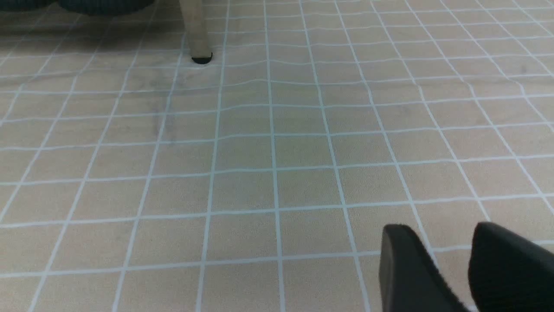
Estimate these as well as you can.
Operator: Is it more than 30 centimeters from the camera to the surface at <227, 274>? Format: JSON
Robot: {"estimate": false}
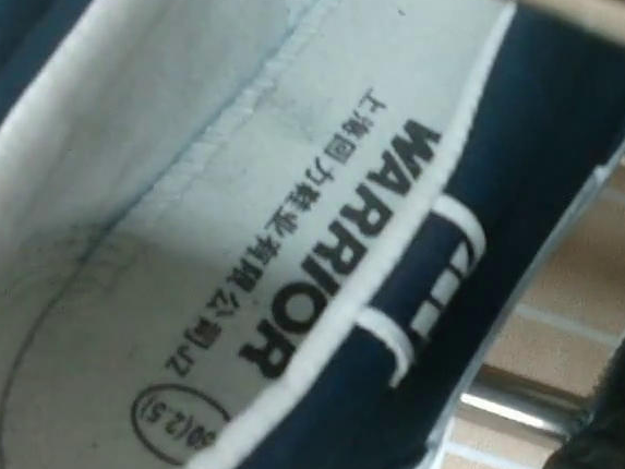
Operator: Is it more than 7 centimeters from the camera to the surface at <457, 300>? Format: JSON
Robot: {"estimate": true}
